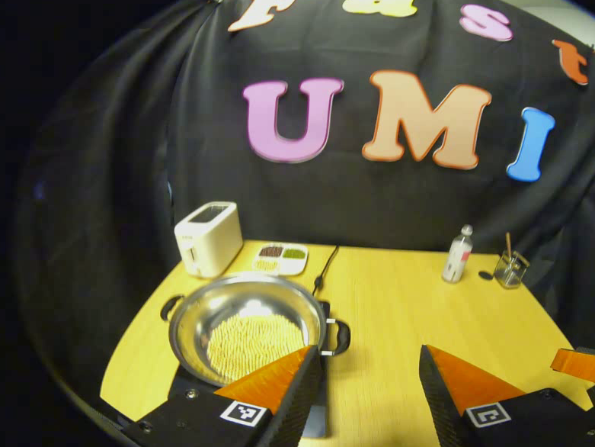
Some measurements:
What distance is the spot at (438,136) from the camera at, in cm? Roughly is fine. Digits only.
53
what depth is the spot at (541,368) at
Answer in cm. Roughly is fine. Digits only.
22
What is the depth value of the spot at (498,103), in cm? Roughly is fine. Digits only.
42
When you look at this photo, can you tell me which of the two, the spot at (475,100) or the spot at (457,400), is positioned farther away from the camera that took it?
spot at (475,100)
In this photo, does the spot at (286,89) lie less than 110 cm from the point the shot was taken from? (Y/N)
Y.
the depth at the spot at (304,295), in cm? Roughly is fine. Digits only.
42
